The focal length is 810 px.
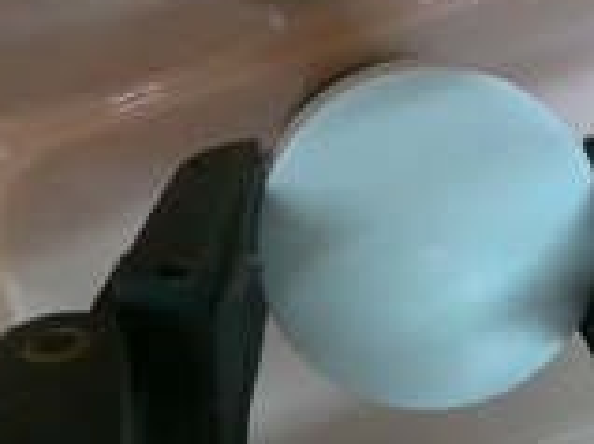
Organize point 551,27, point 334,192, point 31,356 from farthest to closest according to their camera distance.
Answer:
point 551,27, point 334,192, point 31,356

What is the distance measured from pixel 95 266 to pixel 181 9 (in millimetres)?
48

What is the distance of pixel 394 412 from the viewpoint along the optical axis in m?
0.15

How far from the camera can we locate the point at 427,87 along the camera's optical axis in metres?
0.09

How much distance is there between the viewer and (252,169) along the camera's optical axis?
9.9cm

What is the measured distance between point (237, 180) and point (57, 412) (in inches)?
1.51

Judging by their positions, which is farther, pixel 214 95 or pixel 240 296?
pixel 214 95

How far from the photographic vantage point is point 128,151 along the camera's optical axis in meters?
0.14

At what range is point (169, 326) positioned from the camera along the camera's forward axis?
0.08 m

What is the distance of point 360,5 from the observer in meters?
0.14

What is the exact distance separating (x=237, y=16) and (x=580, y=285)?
0.08m

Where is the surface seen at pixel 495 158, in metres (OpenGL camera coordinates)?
(0.022, 0.007, -0.089)

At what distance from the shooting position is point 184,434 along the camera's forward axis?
0.08m

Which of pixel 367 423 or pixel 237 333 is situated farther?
pixel 367 423

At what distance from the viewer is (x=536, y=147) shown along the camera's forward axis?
0.09 meters

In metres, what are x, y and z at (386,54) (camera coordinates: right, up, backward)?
(0.016, 0.030, -0.141)

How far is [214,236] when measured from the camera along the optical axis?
83mm

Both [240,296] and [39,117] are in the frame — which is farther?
[39,117]

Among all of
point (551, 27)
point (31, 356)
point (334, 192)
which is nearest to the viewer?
point (31, 356)

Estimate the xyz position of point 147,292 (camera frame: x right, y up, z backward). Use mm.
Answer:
(-13, -6, -75)

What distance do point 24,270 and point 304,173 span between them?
3.01 inches

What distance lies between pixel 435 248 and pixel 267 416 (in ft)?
0.24
